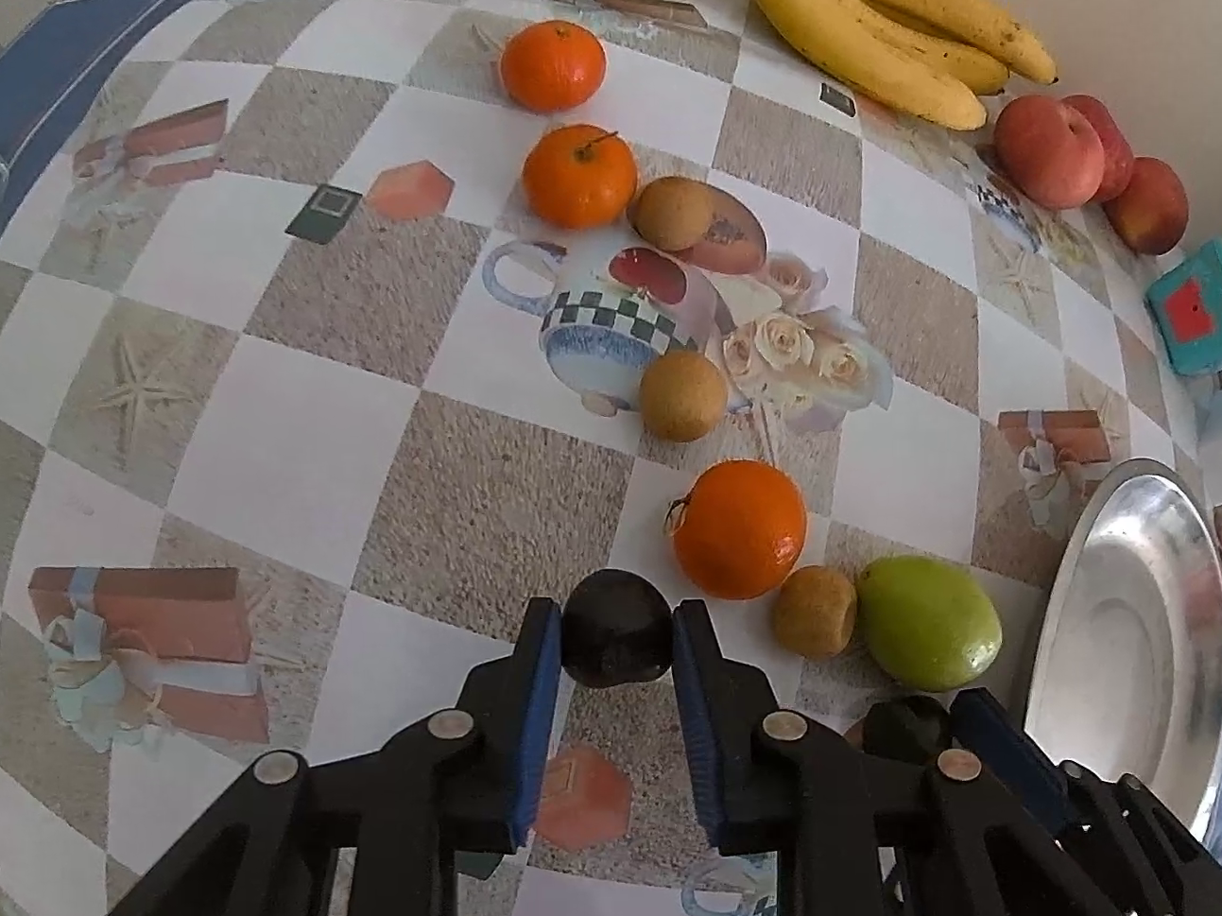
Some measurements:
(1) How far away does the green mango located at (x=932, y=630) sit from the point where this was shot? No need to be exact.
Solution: 0.14 meters.
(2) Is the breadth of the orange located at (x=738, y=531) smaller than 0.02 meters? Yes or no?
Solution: No.
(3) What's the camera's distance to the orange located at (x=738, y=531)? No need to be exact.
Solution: 0.14 meters.
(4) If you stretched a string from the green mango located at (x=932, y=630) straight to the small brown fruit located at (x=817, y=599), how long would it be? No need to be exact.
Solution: 0.04 meters.
